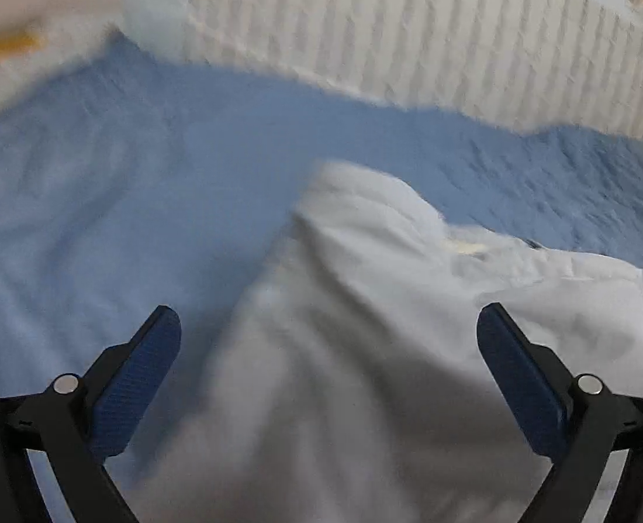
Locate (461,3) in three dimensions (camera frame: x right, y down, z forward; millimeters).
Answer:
(514, -913, 998)

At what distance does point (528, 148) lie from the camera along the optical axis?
1054mm

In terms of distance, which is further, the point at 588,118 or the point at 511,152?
the point at 588,118

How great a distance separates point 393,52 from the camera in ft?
3.751

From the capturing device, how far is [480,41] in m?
1.071

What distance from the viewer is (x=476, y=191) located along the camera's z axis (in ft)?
2.372

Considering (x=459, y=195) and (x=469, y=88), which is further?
(x=469, y=88)

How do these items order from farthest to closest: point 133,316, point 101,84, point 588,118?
1. point 588,118
2. point 101,84
3. point 133,316

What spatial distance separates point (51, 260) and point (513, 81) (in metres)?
1.491

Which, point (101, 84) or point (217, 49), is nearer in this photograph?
point (101, 84)

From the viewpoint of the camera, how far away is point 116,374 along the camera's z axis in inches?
2.91

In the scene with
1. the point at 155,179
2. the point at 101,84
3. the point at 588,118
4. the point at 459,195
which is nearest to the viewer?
the point at 155,179

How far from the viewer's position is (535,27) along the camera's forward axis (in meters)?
0.995

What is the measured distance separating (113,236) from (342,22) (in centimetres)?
113.7

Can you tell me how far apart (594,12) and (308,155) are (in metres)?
1.375

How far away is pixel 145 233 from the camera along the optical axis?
16.31 inches

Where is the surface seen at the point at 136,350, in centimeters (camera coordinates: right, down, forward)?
(-4.8, 2.4, 8.4)

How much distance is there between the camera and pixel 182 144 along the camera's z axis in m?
0.663

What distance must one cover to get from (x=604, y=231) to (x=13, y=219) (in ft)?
3.678

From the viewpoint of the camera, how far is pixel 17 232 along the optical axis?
0.331 metres

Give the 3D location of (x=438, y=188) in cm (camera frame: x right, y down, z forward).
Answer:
(23.9, -14.6, 70.5)

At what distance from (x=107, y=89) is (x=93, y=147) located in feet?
1.695

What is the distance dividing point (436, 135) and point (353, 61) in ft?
1.503
